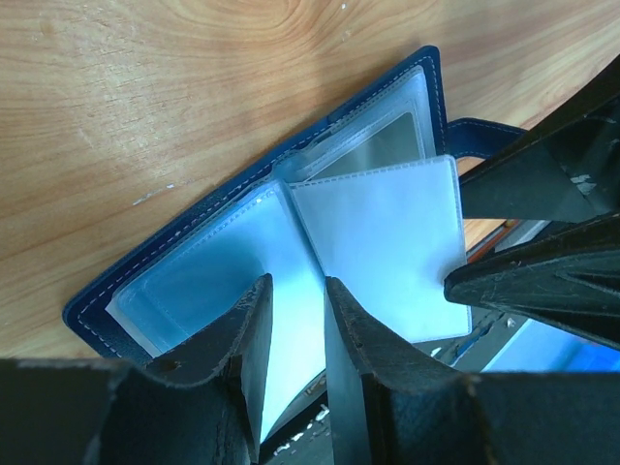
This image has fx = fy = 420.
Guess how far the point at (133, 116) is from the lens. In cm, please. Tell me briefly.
The camera sees the point at (133, 116) at a depth of 10.7 cm.
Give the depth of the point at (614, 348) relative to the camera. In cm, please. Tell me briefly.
The point at (614, 348) is at a depth of 14.3 cm.
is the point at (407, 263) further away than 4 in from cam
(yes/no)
Yes.
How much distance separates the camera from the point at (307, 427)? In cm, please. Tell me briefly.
The z-distance from the camera to the point at (307, 427) is 21.9 cm.
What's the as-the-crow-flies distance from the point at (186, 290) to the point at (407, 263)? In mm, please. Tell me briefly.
The 3D distance between the point at (186, 290) and the point at (407, 263) comes to 77 mm.
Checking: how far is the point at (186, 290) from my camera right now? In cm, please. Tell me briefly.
In camera coordinates, the point at (186, 290) has a depth of 13.3 cm.
